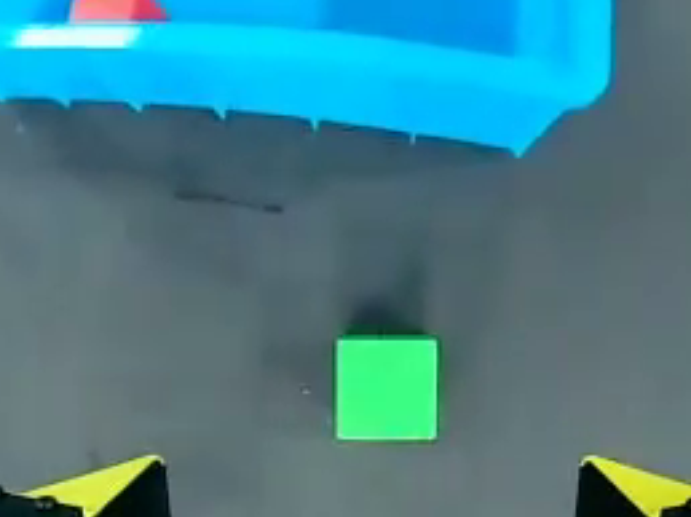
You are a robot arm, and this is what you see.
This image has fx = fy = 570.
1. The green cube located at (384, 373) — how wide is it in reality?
2.9 cm
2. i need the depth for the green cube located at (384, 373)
15.8 cm
